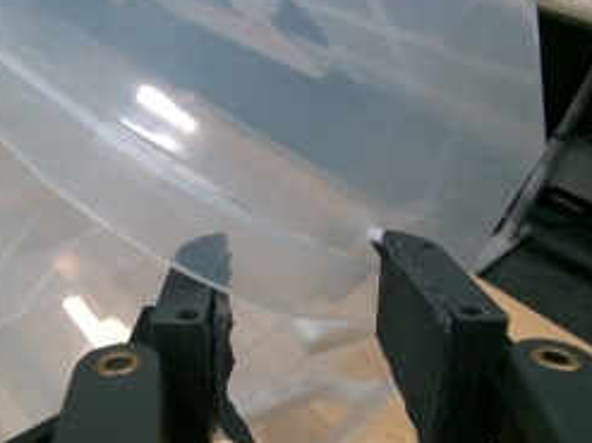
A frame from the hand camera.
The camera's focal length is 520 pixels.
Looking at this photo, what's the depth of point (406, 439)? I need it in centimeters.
29.7 centimeters
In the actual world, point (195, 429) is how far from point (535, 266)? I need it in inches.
68.9 inches
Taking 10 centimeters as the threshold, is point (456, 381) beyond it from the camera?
no
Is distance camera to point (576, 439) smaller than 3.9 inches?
yes
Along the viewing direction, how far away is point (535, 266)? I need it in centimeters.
165.5 centimeters
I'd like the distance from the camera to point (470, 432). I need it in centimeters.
7.7 centimeters
